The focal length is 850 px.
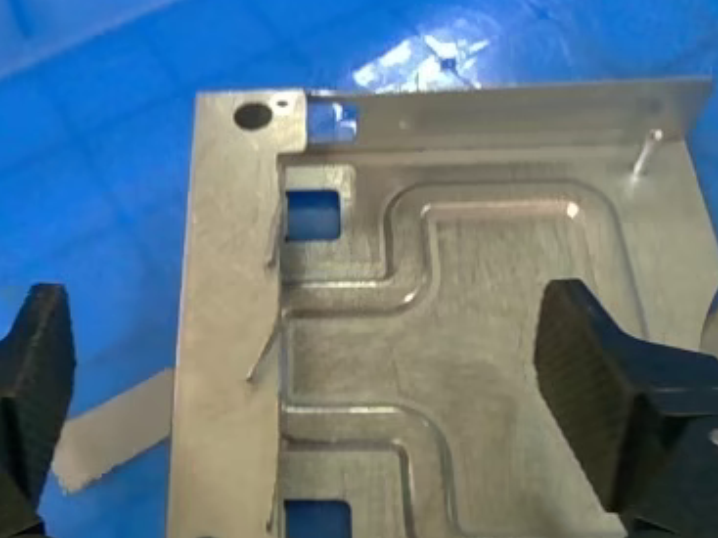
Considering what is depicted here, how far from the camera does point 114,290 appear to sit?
0.257 metres

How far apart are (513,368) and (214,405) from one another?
0.080 m

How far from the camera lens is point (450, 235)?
25.4 cm

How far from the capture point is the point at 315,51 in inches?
12.47

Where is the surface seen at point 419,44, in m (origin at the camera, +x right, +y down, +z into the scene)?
(0.021, -0.083, 0.318)

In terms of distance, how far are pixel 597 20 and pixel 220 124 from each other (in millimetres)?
158

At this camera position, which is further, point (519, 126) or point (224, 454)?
point (519, 126)

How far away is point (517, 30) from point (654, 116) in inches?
3.02

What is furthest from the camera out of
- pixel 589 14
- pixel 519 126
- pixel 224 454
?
pixel 589 14

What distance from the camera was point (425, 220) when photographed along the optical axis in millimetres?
256

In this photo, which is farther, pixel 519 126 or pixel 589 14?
pixel 589 14

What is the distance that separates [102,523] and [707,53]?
0.837ft

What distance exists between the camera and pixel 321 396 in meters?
0.220

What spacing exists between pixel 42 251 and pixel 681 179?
198 mm

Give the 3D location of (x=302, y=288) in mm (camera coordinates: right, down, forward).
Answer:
(-17, 6, 240)

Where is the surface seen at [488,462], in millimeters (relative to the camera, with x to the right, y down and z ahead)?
(30, 47, 211)

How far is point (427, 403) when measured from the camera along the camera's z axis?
0.219 meters

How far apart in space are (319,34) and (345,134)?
76mm

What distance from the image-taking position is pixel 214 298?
0.212 metres

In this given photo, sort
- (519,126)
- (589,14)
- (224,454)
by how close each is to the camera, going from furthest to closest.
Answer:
(589,14) > (519,126) > (224,454)

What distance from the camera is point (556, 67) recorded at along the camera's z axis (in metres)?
0.311

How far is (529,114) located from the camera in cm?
26.1
